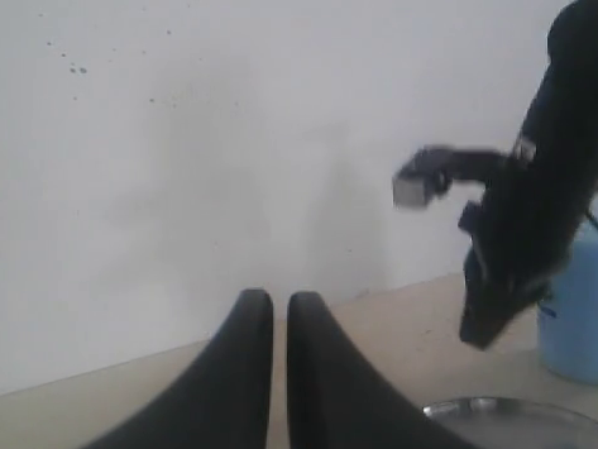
Along the camera's viewing axis, the spot at pixel (x=269, y=239) is 617 millimetres out.
The camera is separated from the spot at pixel (x=187, y=157) by 561 millimetres.
The estimated depth of the spot at pixel (x=61, y=47) from the camera is 498 millimetres.
From where the picture was taken, the spot at pixel (x=58, y=94) is about 509 millimetres away.
